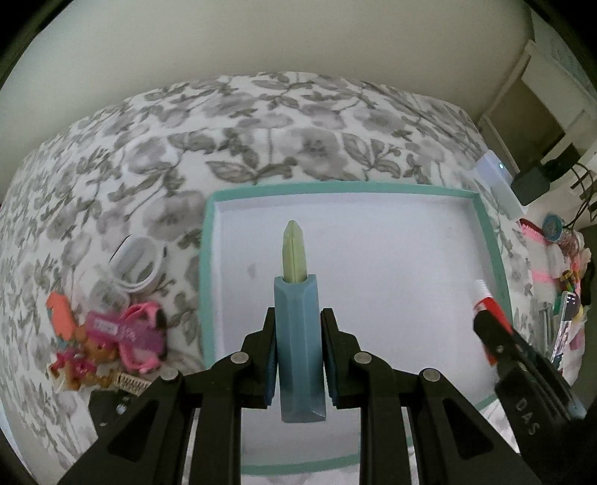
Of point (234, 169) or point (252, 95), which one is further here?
point (252, 95)

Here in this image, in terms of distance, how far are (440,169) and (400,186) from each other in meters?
0.109

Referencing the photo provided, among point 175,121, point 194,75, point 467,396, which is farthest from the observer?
point 194,75

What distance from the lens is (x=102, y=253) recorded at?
186 millimetres

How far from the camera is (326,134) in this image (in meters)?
0.231

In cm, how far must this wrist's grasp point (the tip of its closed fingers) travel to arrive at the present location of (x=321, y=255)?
7.8

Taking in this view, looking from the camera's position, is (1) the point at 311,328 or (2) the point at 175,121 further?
(2) the point at 175,121

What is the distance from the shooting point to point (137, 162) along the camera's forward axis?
21.5 centimetres

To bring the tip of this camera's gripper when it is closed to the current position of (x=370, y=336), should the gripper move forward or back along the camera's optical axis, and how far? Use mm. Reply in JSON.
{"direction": "forward", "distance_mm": 46}

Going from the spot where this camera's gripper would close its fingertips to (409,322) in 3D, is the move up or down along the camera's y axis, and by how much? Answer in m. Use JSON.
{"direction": "down", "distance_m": 0.024}

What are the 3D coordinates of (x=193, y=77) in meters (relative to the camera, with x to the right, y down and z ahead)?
(-0.190, -0.327, 0.291)

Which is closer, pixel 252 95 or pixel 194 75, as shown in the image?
pixel 252 95

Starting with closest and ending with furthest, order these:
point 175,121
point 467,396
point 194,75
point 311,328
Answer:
point 311,328, point 467,396, point 175,121, point 194,75

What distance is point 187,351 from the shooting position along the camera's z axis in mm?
167

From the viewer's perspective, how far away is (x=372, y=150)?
0.768 feet

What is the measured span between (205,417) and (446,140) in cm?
41.1

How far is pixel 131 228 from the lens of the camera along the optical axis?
0.197 metres

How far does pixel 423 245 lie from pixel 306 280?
16.1cm

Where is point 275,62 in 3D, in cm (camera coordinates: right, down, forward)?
(-4.0, -34.5, 29.8)

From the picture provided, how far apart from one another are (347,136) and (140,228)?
0.249 meters

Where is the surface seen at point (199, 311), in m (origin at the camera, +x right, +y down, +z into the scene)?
(-0.083, 0.047, 0.179)

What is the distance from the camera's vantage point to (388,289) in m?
0.190

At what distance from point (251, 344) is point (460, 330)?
0.681 feet

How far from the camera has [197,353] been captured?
16.7 centimetres

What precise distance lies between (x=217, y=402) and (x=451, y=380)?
8.65 inches

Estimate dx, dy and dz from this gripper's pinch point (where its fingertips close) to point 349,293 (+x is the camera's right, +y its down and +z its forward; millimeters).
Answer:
(43, -4, 57)

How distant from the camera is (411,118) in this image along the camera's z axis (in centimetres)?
27.6
